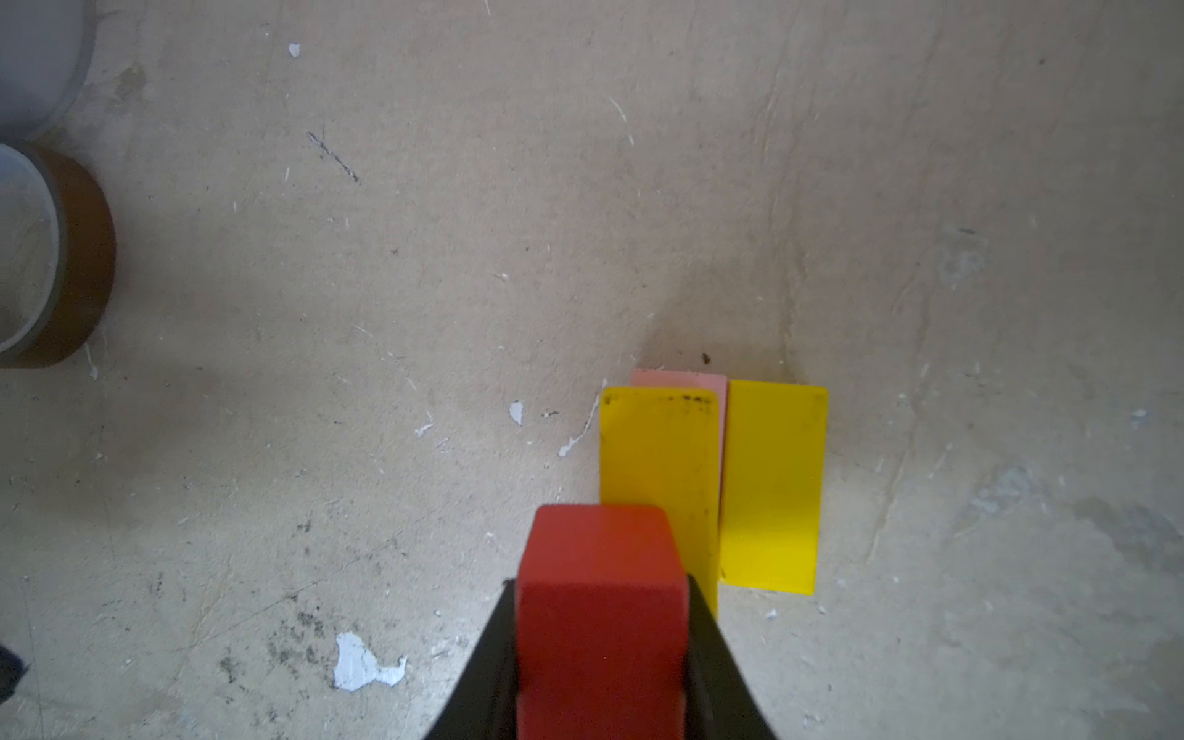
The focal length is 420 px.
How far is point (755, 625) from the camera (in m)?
0.139
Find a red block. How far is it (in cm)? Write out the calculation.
Location: (602, 597)
Edges: (516, 622), (688, 622)
Span in the image = 688 - 516 = 172 px
Actual span: about 3.0 cm
Distance = focal length * actual span / span in the image = 420 * 3.0 / 172 = 7.3 cm
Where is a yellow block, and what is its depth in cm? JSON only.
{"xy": [774, 440], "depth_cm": 12.5}
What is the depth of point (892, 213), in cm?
13.4
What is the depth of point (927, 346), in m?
0.132
